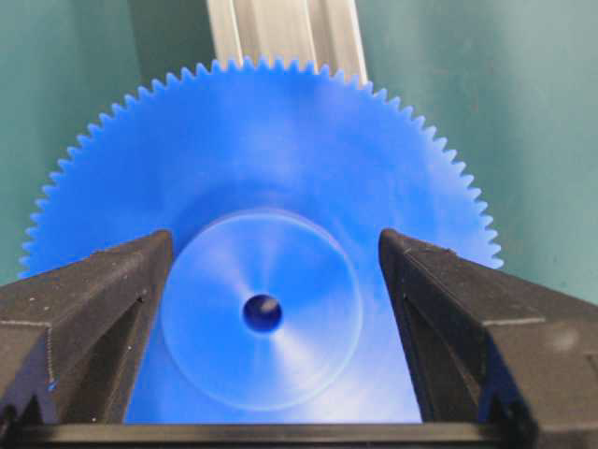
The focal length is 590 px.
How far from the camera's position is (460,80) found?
240mm

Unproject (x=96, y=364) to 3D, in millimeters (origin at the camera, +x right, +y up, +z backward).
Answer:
(-40, -30, -124)

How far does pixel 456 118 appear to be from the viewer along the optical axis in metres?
0.241

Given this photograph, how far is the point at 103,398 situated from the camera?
0.120 meters

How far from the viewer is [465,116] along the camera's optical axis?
0.792ft

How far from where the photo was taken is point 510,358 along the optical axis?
0.253ft

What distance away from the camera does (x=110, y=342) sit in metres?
0.127

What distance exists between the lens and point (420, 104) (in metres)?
0.239

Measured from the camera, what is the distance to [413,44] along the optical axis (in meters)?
0.235

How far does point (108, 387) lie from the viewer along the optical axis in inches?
4.77
